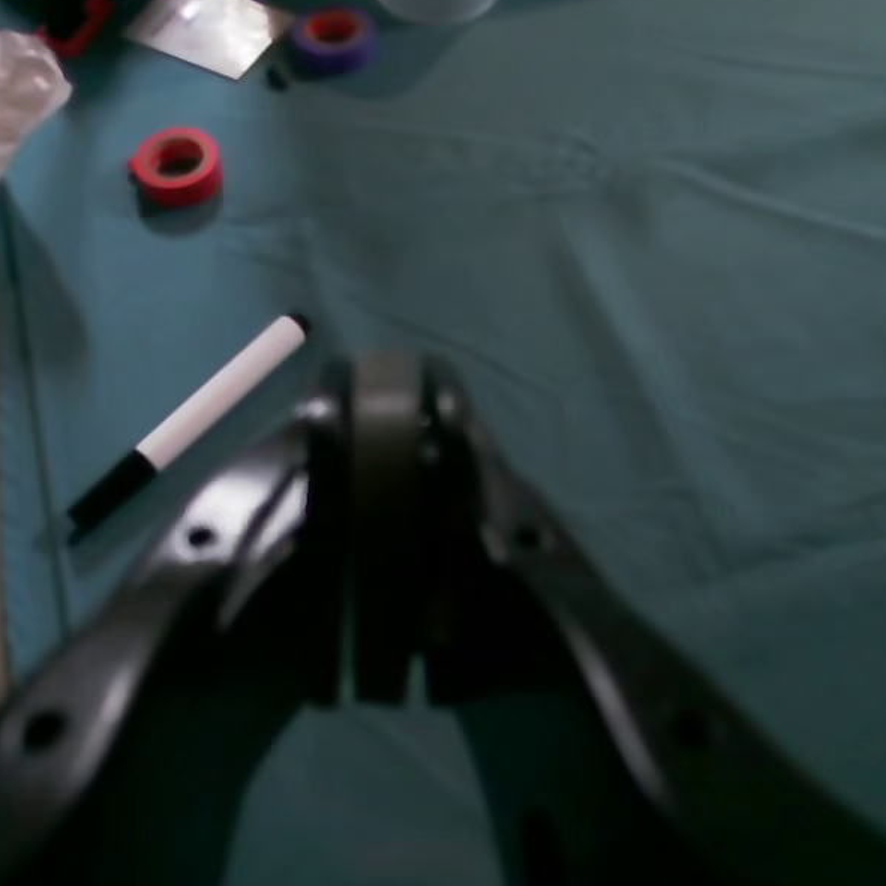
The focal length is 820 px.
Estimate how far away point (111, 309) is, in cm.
41.4
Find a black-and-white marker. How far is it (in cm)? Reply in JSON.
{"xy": [188, 420], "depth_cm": 36.9}
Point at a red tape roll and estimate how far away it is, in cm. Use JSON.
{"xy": [176, 164], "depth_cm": 46.1}
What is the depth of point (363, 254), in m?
0.431
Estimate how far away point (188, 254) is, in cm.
43.2
